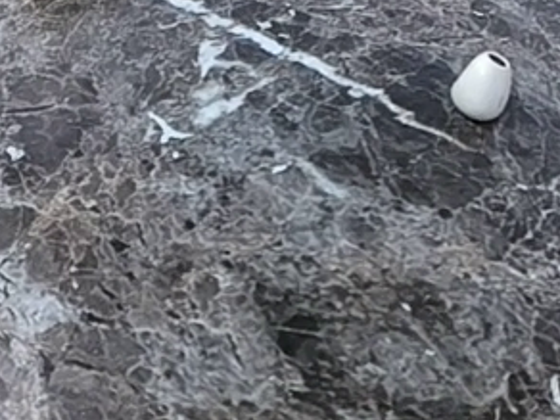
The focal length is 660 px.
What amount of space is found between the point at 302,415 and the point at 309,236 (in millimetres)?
43

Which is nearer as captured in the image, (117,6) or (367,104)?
(367,104)

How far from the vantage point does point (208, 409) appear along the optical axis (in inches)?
4.74

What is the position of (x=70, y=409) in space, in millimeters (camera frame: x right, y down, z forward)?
(-43, 39, 124)

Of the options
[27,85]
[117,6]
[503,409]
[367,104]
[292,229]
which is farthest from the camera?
[117,6]

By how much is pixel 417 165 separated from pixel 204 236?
0.055 meters

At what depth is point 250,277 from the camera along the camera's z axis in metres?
0.141

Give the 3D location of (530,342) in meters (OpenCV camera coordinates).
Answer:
(0.050, 0.026, 0.122)

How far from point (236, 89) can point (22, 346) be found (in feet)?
0.307

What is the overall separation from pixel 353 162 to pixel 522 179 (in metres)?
0.042

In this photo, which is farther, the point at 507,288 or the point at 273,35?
the point at 273,35

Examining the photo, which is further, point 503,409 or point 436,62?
point 436,62

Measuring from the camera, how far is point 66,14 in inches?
9.27

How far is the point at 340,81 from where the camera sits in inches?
7.32

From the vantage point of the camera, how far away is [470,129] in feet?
0.547

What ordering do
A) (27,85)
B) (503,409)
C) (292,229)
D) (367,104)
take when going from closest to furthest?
(503,409)
(292,229)
(367,104)
(27,85)

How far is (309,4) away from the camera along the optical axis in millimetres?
218

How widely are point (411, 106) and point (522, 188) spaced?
41mm

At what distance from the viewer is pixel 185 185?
0.163 meters

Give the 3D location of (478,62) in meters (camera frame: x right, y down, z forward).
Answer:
(0.050, -0.039, 0.162)

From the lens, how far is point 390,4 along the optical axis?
215 mm

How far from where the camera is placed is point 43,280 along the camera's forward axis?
0.147 m
